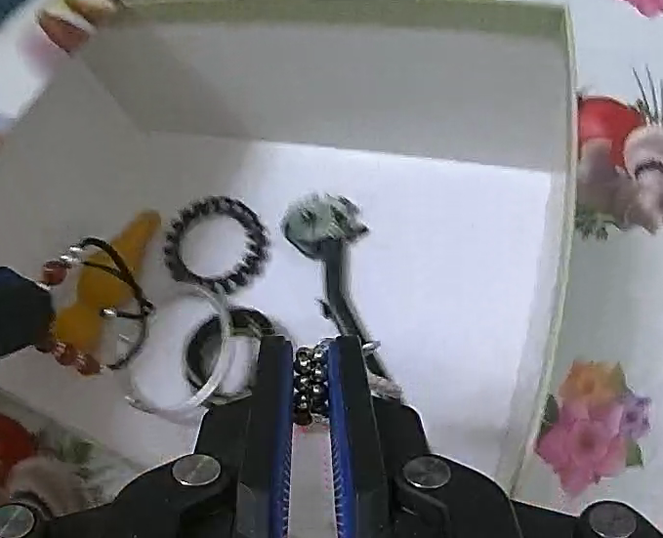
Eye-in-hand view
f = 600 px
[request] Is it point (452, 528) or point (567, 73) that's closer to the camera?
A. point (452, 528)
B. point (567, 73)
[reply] A
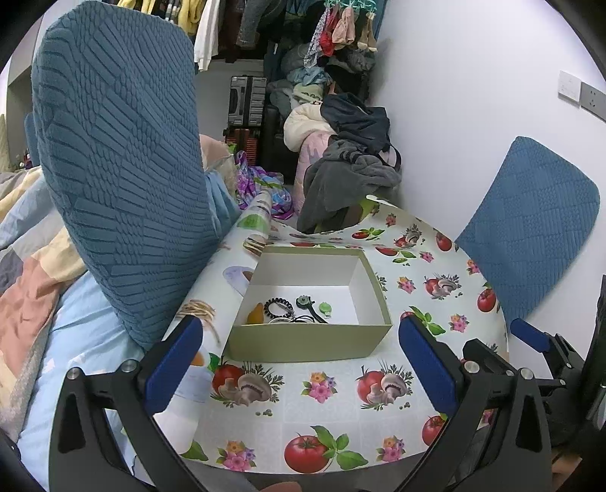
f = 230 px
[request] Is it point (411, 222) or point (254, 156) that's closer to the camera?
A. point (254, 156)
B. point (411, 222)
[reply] B
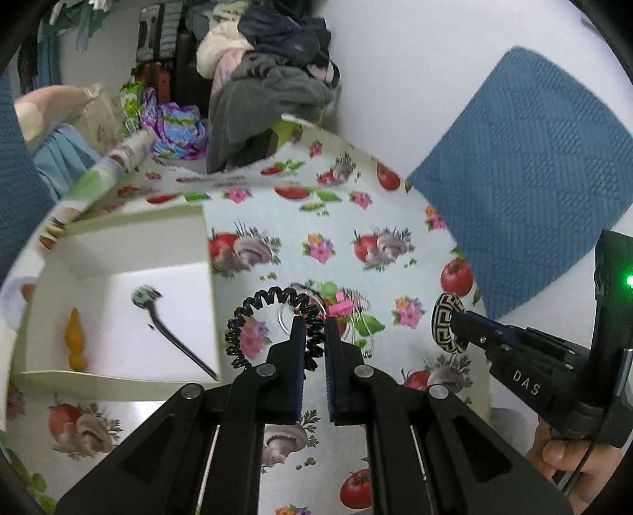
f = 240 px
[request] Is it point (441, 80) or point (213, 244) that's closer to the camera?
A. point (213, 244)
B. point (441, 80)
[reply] A
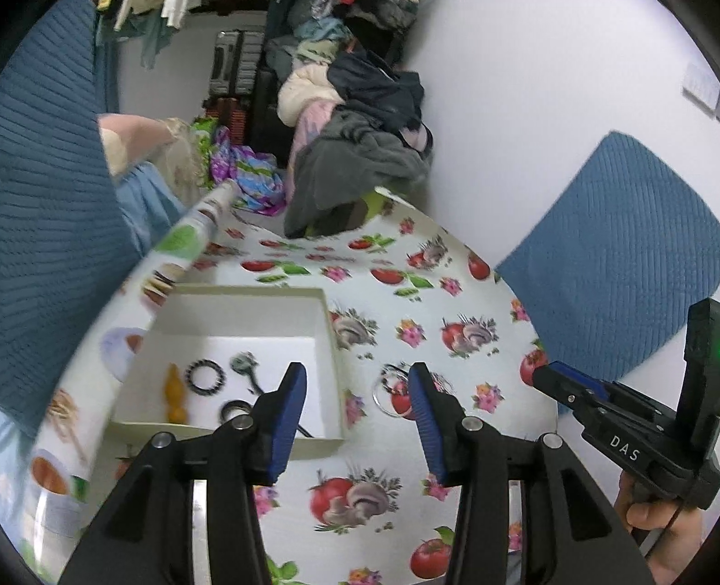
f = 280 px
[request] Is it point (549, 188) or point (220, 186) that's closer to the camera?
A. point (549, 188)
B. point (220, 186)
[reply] A
